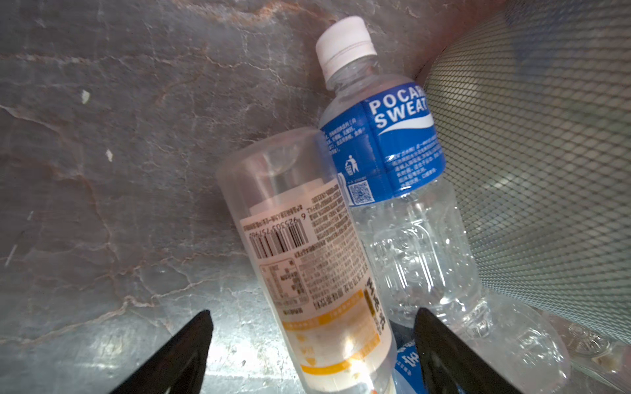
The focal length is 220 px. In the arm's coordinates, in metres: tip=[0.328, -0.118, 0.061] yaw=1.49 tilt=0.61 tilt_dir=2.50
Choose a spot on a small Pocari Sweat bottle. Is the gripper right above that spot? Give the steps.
Small Pocari Sweat bottle: pixel (378, 127)
Where the gripper would land: (310, 322)
Gap right in the image: about 0.032 m
Gap up in the image: about 0.081 m
Image right, in the arm's axes = (cos(yaw), sin(yaw)) = (cos(1.49), sin(1.49)) = (0.081, 0.997)
Image up, in the arm's axes = (-sin(yaw), cos(yaw)) = (-0.997, 0.081)
Move = gap right * image right + gap up * image up = 0.032 * (0.081, 0.997) + 0.081 * (-0.997, 0.081) = (-0.078, 0.038) m
Target = tip + move = (0.328, -0.118) + (-0.078, 0.038) = (0.250, -0.080) m
Distance to move = sqrt((-0.078)^2 + 0.038^2) = 0.087 m
Lined up (within 0.02 m)? 0.087 >= 0.02, so no
